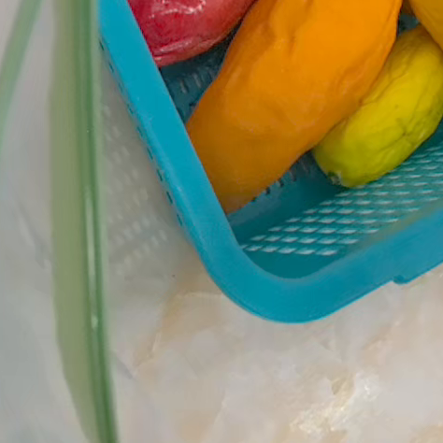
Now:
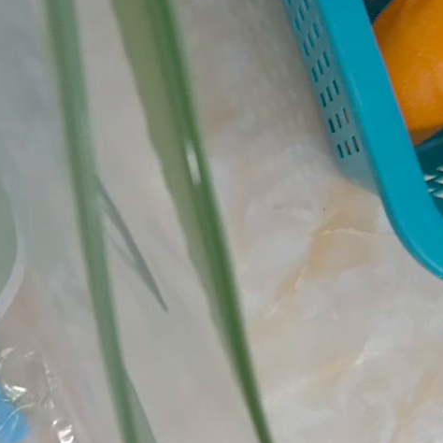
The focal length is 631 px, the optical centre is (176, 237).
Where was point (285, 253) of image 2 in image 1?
[139, 320]
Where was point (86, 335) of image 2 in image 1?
out of view
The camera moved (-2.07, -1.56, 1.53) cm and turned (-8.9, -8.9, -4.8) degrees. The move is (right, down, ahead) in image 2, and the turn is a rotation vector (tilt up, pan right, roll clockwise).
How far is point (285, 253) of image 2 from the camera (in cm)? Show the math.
Same point in image 1: (139, 320)
Lens distortion: small, but non-square pixels can throw off triangulation
Depth by eye ≈ 27.5 cm
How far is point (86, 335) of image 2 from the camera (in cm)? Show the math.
Same point in image 1: out of view, so can't triangulate
Depth by eye ≈ 26.1 cm
